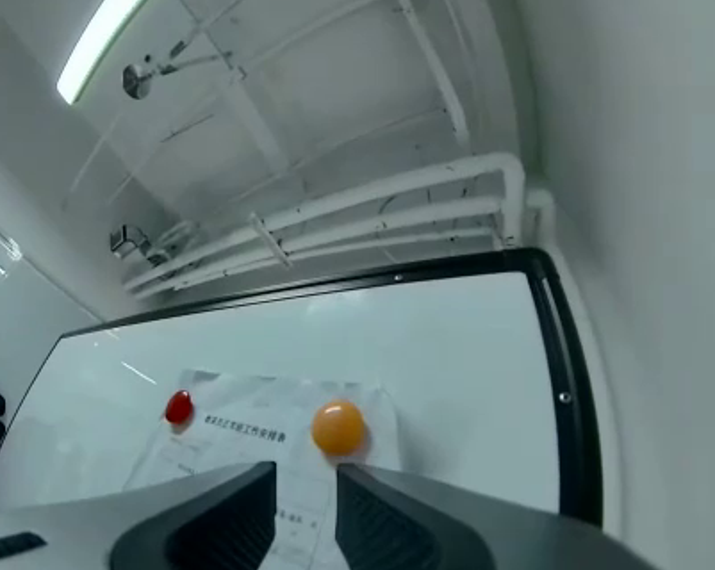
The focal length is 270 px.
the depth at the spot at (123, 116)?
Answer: The depth of the spot at (123, 116) is 5.9 feet.
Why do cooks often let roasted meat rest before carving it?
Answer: So it keeps more of its juices
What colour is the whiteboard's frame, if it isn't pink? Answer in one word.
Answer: Black
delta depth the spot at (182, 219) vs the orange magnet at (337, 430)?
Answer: Seen from the camera, the spot at (182, 219) lies further off than the orange magnet at (337, 430) by about 8.3 feet.
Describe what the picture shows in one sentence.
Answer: A gripper's two dark jaws point toward a sheet of paper held on a whiteboard by round magnets, with white pipes running along the wall and ceiling above.
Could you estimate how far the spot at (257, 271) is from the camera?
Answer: The distance between the lens and the spot at (257, 271) is 6.3 feet.
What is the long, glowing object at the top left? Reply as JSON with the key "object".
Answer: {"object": "ceiling light"}
